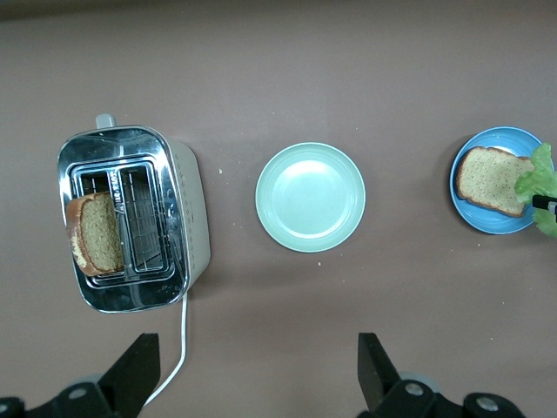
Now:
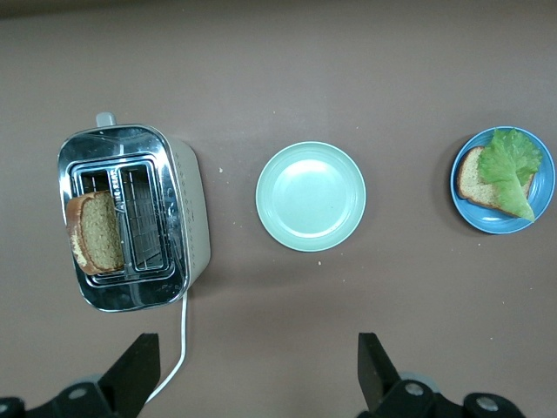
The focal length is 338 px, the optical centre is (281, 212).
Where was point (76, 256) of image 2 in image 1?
[76, 257]
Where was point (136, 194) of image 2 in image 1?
[135, 195]
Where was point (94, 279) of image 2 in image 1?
[94, 281]
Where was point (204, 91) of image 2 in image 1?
[204, 92]
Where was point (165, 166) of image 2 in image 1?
[165, 167]
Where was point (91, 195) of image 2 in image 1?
[91, 196]
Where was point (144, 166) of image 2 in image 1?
[143, 168]
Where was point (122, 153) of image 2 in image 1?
[121, 155]
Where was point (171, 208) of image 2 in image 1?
[170, 209]
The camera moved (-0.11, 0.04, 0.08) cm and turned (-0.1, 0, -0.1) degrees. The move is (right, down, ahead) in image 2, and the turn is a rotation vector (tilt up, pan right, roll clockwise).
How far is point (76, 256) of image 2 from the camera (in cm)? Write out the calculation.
In image 1: (76, 257)
Lens distortion: small
Corrected for the turn = (76, 257) rotated by (0.1, 0, 0.1) degrees = (76, 256)
Parallax in x = 76 - 76 = 0 px, too small to triangulate
Estimated depth ≈ 40.2 cm
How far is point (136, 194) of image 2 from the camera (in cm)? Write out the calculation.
In image 1: (135, 195)
Lens distortion: small
Corrected for the turn = (135, 195) rotated by (0.1, 0, 0.1) degrees = (135, 194)
Parallax in x = 135 - 136 = -1 px, too small to triangulate
Estimated depth ≈ 45.4 cm
